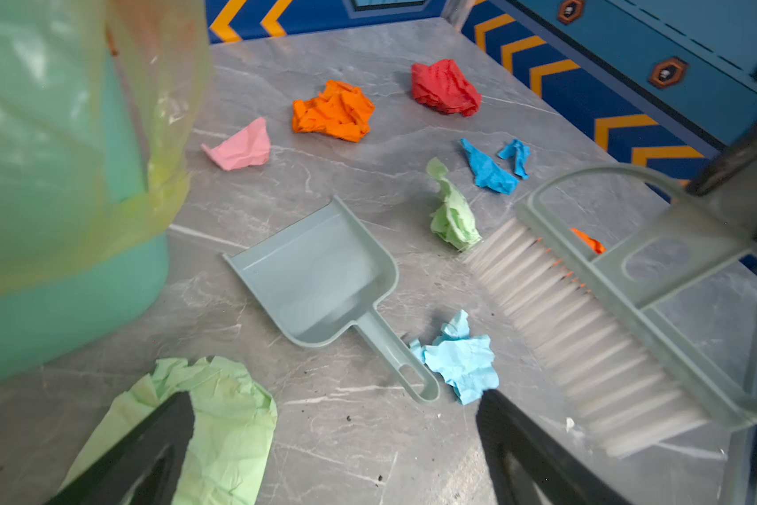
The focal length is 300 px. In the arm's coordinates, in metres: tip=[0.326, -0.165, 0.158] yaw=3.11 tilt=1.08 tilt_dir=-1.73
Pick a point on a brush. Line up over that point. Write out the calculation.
Brush: at (589, 327)
Where the gripper would land: (288, 435)
Offset right in the image ≈ 0.121 m
Offset up in the image ≈ 0.033 m
Image right, in the arm's axes = (cos(yaw), sin(yaw)) = (cos(3.11), sin(3.11)) = (-1.000, 0.032)
Image up, in the arm's axes = (-sin(yaw), cos(yaw)) = (-0.032, -1.000)
Move = offset right * image right + offset up * image up = 0.121 * (-1.000, 0.032) + 0.033 * (-0.032, -1.000) = (-0.122, -0.029) m
Target = tip + move = (0.326, -0.165) + (-0.122, -0.029) = (0.204, -0.194) m
Length of the move = sqrt((-0.122)^2 + (-0.029)^2) = 0.125 m
Already lined up (within 0.02 m)? 0.125 >= 0.02, so no
